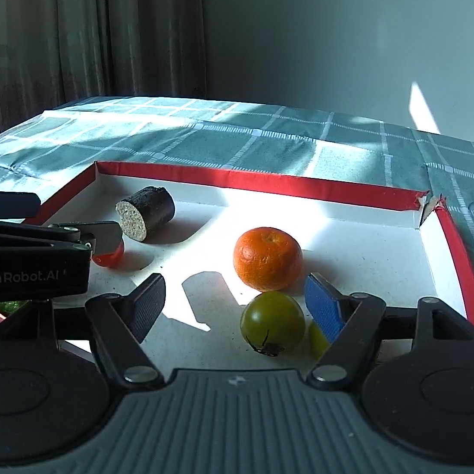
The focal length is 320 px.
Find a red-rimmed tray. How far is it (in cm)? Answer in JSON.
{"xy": [468, 269], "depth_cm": 16.5}
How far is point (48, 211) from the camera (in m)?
0.238
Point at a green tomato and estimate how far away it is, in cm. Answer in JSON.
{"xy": [272, 322], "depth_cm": 15.1}
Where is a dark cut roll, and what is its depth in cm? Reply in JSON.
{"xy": [147, 212], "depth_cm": 23.1}
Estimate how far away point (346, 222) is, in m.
0.260
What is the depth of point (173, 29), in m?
1.107
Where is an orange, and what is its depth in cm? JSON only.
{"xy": [267, 258], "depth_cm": 18.8}
